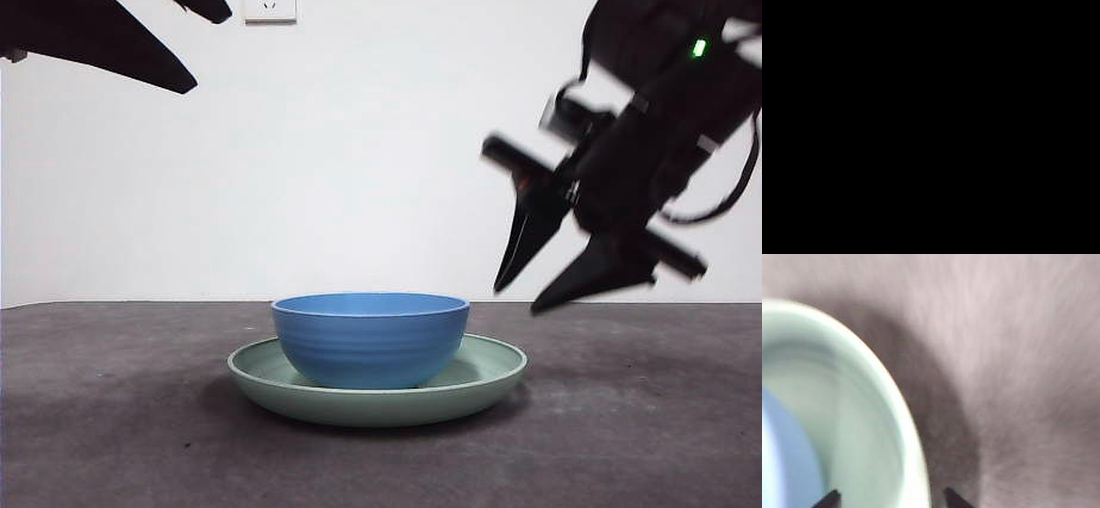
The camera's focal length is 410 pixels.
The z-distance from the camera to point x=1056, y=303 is 0.171 meters.
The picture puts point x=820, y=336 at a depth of 0.208 meters.
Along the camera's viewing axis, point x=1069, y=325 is 0.168 meters out.
